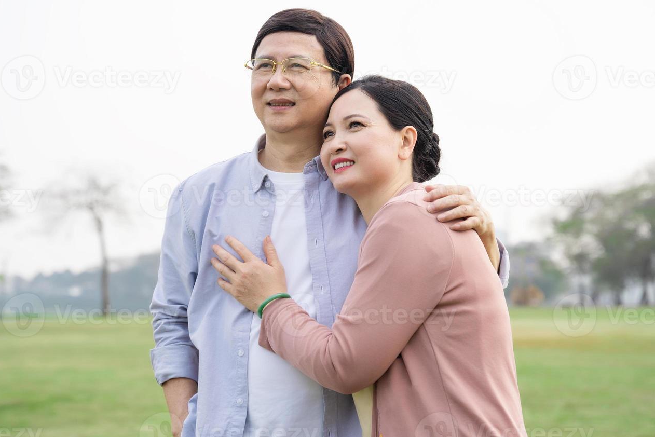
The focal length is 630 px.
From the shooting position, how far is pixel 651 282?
37.4m

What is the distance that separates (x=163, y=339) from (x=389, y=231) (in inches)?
44.0

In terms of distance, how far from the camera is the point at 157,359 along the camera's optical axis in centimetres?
247

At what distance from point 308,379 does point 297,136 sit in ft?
2.97

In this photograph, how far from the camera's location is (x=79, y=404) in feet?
36.7

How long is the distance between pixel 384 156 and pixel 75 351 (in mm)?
17210

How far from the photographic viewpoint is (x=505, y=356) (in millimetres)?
1893

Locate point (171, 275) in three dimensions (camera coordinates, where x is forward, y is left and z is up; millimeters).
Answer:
(2494, 615, -224)

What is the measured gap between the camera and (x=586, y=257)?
40740mm

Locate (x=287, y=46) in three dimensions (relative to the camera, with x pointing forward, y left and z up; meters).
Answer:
(2.33, 0.15, 0.64)

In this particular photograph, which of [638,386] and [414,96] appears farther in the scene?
[638,386]

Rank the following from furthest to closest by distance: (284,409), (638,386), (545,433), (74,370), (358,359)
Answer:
1. (74,370)
2. (638,386)
3. (545,433)
4. (284,409)
5. (358,359)

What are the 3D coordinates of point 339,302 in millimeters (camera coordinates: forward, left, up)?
(2221, -43, -297)

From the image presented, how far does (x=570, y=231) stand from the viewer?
42541 mm

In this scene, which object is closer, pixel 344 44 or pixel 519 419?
pixel 519 419

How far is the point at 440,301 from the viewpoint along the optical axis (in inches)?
71.7

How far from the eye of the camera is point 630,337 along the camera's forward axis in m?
18.9

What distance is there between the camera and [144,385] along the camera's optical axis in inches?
498

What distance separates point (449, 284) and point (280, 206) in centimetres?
84

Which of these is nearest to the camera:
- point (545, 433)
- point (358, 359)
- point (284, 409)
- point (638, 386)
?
point (358, 359)

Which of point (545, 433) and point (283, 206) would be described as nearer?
point (283, 206)

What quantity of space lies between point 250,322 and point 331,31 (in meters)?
1.14

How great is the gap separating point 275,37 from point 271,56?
0.26ft
